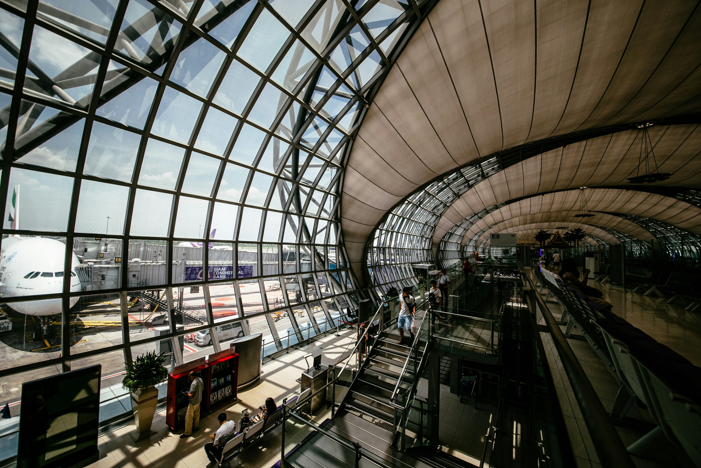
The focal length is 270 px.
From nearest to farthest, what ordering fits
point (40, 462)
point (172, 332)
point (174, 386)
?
point (40, 462), point (174, 386), point (172, 332)

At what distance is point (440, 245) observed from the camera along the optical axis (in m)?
56.1

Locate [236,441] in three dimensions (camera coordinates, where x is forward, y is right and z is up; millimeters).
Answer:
(6684, -2801, -5111)

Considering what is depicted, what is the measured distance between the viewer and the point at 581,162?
27.3 metres

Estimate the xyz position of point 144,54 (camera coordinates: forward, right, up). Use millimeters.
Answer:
(7691, -5863, 5091)

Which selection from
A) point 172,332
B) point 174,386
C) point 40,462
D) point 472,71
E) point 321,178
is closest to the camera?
point 40,462

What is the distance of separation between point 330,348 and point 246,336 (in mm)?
4394

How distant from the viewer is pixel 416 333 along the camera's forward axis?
8.80 m

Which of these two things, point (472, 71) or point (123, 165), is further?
point (472, 71)

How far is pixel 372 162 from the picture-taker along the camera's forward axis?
1683 centimetres

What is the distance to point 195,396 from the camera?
25.4 ft

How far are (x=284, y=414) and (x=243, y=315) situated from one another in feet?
23.5

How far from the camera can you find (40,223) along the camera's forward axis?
7.84 meters

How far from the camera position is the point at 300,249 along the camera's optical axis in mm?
17328

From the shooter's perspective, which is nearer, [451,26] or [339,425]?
[339,425]

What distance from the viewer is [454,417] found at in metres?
10.6

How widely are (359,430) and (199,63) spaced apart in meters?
11.4

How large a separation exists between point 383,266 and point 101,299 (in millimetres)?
24145

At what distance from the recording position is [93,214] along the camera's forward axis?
8.80 meters

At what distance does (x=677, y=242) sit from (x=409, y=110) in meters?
11.6

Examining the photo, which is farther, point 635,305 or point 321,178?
point 321,178

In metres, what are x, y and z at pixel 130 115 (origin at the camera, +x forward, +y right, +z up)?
(8.47, -6.88, 3.69)

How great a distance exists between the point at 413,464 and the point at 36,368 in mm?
9963
